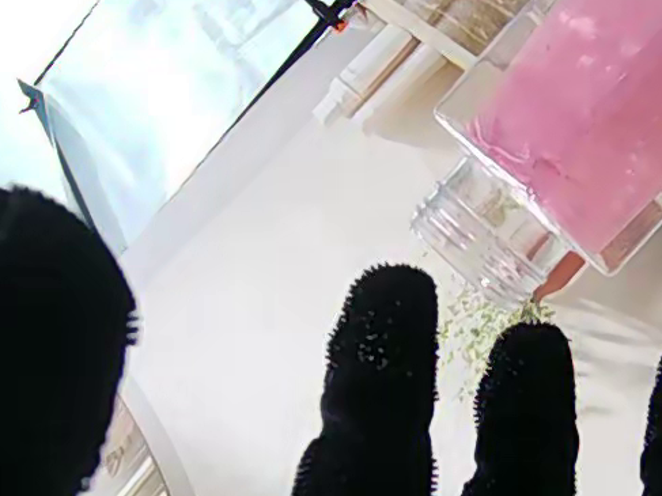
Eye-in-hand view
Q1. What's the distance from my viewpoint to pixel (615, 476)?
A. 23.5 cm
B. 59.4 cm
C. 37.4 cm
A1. B

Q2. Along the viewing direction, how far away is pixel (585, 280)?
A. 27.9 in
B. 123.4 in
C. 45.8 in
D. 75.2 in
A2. A

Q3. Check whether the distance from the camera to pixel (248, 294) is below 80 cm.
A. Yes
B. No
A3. B

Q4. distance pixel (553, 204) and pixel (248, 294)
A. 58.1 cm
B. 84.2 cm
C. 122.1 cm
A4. B

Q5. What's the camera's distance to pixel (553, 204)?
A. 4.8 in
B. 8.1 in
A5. B

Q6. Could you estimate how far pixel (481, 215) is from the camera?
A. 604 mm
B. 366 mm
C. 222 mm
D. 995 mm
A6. C

